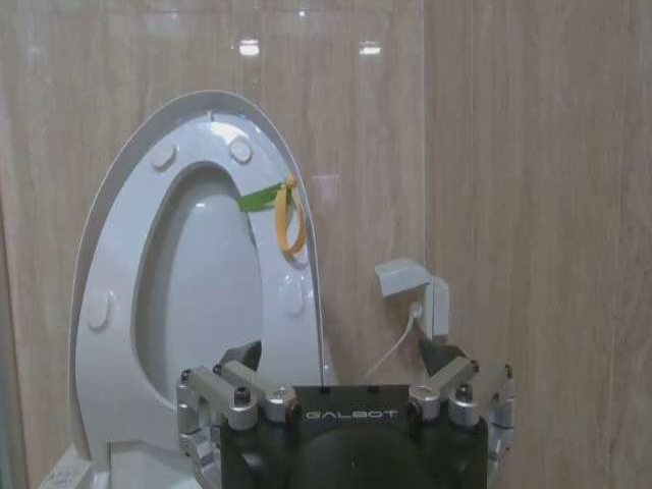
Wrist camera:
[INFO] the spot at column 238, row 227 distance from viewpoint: 0.577m
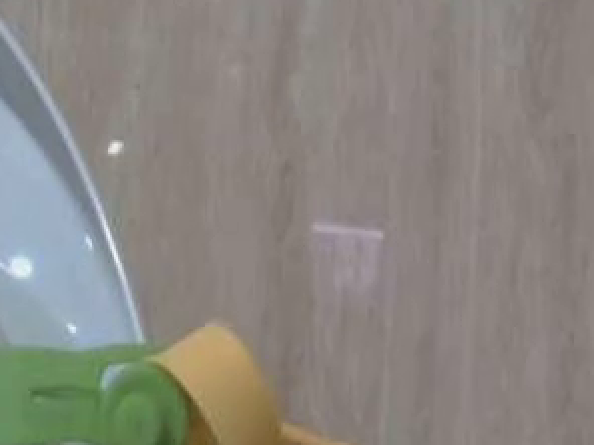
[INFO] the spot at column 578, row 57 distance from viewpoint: 0.488m
